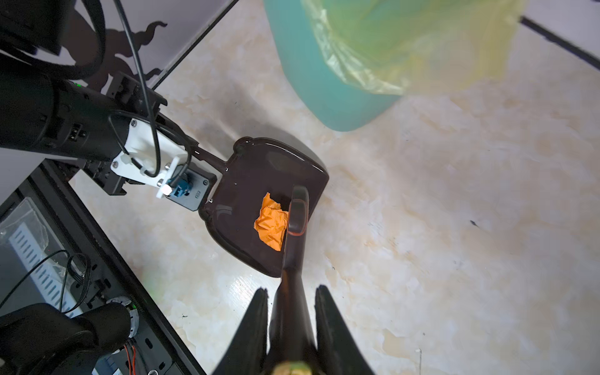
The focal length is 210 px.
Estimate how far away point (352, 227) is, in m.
0.32
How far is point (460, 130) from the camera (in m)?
0.32
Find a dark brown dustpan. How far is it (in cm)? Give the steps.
Location: (265, 167)
Endpoints: (220, 245), (273, 140)
Apparent span = √((273 - 220)² + (245 - 140)²) = 118 px
Real span ≈ 16.6 cm
Depth = focal length · real span / apparent span = 210 · 16.6 / 118 = 29.5 cm
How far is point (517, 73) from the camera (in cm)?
32.7
